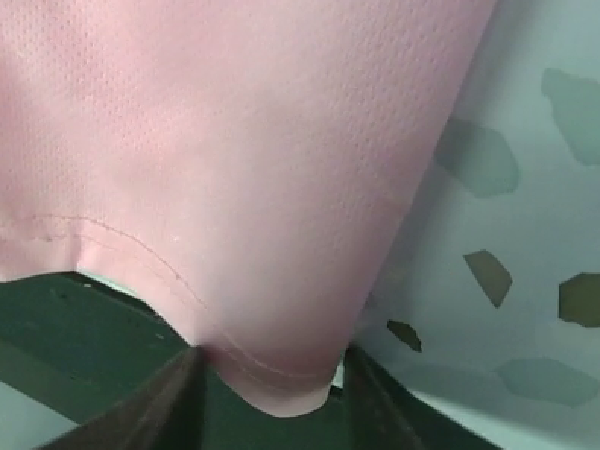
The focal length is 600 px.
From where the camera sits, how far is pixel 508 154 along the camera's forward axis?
9.4 cm

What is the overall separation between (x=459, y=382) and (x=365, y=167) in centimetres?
6.2

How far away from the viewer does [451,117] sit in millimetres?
95

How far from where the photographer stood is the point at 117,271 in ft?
0.465

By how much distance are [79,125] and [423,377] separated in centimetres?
9.4

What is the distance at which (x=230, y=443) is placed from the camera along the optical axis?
204mm

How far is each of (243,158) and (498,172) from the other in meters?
0.043

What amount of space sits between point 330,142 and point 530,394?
2.80 inches

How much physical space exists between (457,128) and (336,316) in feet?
0.152

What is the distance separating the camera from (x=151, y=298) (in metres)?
0.141

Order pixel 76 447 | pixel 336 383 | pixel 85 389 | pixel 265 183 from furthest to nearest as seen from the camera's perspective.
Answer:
1. pixel 85 389
2. pixel 336 383
3. pixel 265 183
4. pixel 76 447

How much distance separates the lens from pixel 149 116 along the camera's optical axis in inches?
4.52

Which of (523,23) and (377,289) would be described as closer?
(523,23)

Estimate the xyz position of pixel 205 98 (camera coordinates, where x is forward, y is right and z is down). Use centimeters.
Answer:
(10.6, -1.6, -2.2)

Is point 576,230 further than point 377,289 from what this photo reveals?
No

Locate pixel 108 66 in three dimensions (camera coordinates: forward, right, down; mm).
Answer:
(112, -35, -29)

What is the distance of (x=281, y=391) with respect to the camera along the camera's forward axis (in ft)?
0.457

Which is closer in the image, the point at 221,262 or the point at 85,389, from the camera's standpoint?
the point at 221,262

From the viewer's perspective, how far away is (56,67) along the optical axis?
4.54 inches

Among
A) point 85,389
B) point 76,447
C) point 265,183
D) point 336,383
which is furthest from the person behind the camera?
point 85,389

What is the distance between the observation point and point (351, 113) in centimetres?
9.3

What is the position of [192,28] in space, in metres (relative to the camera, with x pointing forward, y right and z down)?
(0.100, -0.018, -0.032)

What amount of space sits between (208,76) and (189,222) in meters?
0.032
